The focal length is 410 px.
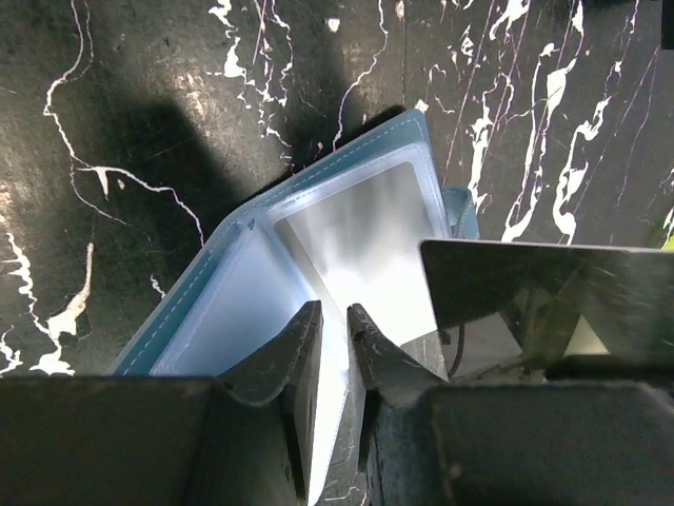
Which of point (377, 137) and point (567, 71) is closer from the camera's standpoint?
point (377, 137)

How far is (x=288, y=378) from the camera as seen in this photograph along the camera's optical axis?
7.8 cm

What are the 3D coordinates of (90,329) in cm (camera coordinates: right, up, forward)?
(-8.6, -2.5, 14.0)

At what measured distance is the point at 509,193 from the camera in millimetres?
212

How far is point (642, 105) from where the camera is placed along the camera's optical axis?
0.23 metres

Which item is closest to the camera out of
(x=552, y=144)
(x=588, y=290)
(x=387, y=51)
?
(x=588, y=290)

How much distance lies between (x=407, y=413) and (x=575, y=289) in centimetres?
6.8

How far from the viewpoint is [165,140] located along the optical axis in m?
0.13

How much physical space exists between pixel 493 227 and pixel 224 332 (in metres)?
0.15

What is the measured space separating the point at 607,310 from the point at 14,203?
157mm

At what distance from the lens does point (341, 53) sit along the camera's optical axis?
0.462ft

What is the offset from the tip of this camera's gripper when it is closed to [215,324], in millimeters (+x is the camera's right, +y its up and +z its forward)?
(-34, 0, -31)

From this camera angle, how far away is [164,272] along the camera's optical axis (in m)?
0.14

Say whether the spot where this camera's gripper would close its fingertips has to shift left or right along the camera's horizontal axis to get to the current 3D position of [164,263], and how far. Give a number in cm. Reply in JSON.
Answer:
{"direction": "left", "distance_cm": 5.9}

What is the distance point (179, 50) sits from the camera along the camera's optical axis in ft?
0.39

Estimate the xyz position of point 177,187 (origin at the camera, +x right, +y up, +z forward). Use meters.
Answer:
(-0.053, 0.023, 0.134)

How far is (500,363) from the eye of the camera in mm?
111

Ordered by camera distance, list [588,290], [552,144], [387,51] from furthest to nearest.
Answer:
[552,144] > [387,51] > [588,290]

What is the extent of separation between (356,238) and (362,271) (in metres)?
0.02

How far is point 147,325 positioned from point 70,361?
54mm

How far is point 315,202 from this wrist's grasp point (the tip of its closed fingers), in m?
0.04

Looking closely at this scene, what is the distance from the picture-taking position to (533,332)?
0.334ft

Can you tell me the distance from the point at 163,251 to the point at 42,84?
58 millimetres

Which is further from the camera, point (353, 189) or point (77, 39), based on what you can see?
point (353, 189)

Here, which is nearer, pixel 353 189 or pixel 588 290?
pixel 588 290

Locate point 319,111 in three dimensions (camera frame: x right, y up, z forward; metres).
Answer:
(-0.007, 0.052, 0.146)

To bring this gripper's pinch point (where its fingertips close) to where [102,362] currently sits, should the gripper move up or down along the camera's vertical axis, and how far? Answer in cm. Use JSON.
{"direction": "down", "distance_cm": 1.9}
